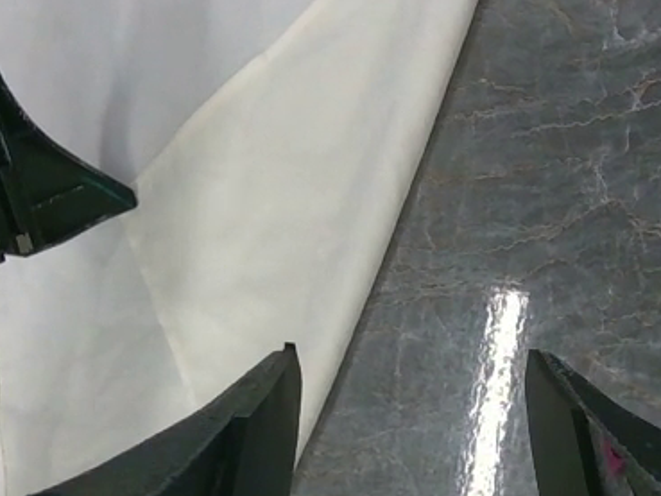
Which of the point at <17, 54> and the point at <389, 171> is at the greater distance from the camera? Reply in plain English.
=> That's the point at <17, 54>.
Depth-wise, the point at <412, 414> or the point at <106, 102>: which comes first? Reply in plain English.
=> That would be the point at <412, 414>.
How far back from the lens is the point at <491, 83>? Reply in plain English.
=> 342 mm or so.
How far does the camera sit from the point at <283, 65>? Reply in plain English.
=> Maybe 412 mm.
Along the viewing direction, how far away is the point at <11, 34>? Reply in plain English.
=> About 551 mm from the camera.
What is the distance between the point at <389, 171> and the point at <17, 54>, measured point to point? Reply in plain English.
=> About 330 mm.
